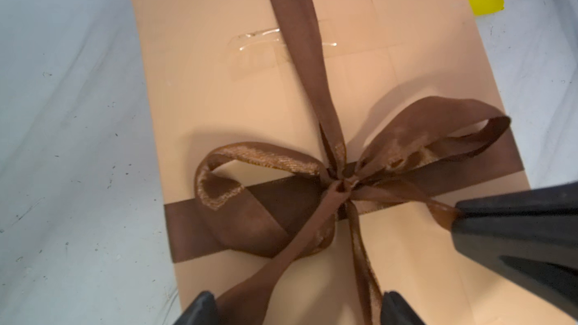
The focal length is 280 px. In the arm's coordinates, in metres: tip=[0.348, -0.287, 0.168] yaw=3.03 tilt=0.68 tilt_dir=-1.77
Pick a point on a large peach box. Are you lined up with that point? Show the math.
Large peach box: at (213, 80)
Where the gripper would land if it went straight down: (301, 297)
Error right in the picture ≈ -0.037 m
Error up in the picture ≈ 0.081 m
Picture right, in the arm's axes = (cos(yaw), sin(yaw)) = (cos(3.03), sin(3.03)) = (-0.994, 0.111)
Picture up, in the arm's axes = (-sin(yaw), cos(yaw)) = (-0.111, -0.994)
Move = error right * picture right + error up * picture up = -0.037 * (-0.994, 0.111) + 0.081 * (-0.111, -0.994) = (0.028, -0.085) m
Target = tip + move = (0.348, -0.287) + (0.028, -0.085) = (0.376, -0.372) m
Length of the move = sqrt(0.028^2 + (-0.085)^2) = 0.089 m
Lined up (within 0.02 m)? 0.089 >= 0.02, so no
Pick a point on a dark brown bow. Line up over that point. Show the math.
Dark brown bow: at (342, 186)
Where the gripper would land if it went straight down: (301, 297)
Error right in the picture ≈ 0.016 m
Error up in the picture ≈ 0.039 m
Picture right, in the arm's axes = (cos(yaw), sin(yaw)) = (cos(3.03), sin(3.03)) = (-0.994, 0.111)
Picture up, in the arm's axes = (-sin(yaw), cos(yaw)) = (-0.111, -0.994)
Move = error right * picture right + error up * picture up = 0.016 * (-0.994, 0.111) + 0.039 * (-0.111, -0.994) = (-0.020, -0.037) m
Target = tip + move = (0.348, -0.287) + (-0.020, -0.037) = (0.328, -0.324) m
Length of the move = sqrt((-0.020)^2 + (-0.037)^2) = 0.042 m
Lined up before moving (within 0.02 m)? 0.042 >= 0.02, so no
